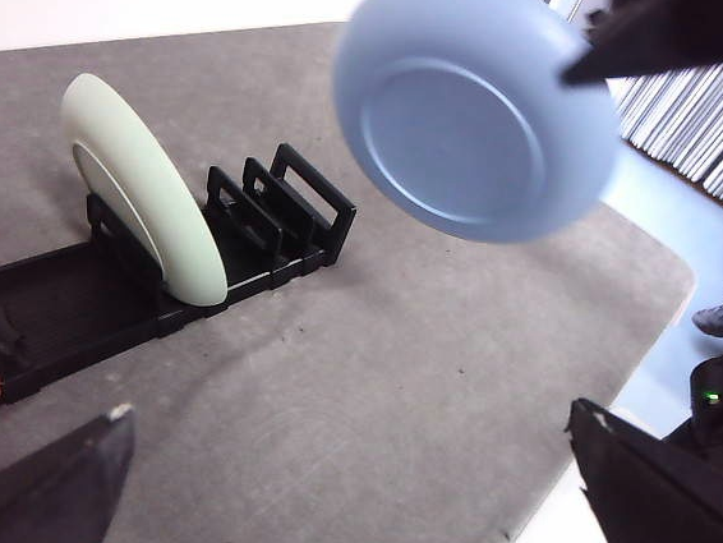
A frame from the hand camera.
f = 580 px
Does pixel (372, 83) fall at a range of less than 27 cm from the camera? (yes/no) No.
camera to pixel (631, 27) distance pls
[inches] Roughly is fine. Around 11 in.
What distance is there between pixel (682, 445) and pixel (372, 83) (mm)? Around 431 mm.
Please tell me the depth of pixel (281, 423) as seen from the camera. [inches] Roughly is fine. Around 19 in.
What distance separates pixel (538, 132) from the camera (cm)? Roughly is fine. Around 34 cm.
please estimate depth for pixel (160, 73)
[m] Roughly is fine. Around 0.80 m.
